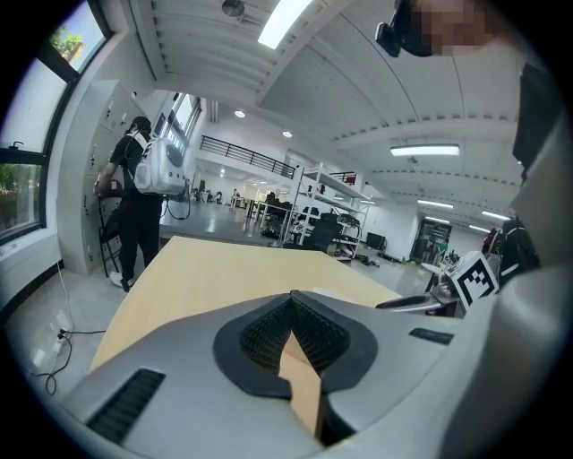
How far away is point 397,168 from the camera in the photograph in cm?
279.8

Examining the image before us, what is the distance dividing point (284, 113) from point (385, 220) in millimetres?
5587

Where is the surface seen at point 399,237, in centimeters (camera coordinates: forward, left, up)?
(477.8, -471.6, -35.2)

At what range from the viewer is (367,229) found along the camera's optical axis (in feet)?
18.303

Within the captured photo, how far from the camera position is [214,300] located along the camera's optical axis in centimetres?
29.1

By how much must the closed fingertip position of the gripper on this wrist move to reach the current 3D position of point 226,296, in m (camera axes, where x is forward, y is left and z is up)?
(0.214, 0.172, -0.128)

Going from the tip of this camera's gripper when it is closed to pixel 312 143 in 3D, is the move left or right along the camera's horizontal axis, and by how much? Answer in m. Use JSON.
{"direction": "right", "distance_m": 0.531}

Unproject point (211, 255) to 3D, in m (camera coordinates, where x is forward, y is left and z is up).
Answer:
(0.510, 0.315, -0.112)

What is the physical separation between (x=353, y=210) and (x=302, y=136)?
205.7 cm

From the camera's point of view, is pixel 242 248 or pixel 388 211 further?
pixel 388 211

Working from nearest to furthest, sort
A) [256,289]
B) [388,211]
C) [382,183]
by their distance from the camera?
[256,289] → [382,183] → [388,211]

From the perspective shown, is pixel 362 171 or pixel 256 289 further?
pixel 362 171

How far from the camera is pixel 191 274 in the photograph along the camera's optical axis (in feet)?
1.147

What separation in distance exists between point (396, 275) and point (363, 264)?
1098mm

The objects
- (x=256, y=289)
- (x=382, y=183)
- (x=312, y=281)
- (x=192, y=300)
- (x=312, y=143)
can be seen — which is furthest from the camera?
(x=382, y=183)

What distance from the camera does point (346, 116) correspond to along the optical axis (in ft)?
6.012

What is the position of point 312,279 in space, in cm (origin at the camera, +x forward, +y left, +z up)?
(56.9, -10.9, -22.2)

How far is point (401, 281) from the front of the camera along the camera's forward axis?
112.39 inches

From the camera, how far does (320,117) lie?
6.732 ft

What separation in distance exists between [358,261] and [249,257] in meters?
4.033

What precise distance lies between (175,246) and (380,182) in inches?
211.21

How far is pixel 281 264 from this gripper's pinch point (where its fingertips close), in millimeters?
550

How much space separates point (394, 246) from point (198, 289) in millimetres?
6672

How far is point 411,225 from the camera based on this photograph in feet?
14.816

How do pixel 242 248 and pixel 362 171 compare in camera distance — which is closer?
pixel 242 248

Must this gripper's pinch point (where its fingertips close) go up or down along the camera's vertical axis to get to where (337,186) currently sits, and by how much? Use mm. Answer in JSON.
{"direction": "up", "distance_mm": 1020}

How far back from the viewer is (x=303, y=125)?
7.743ft
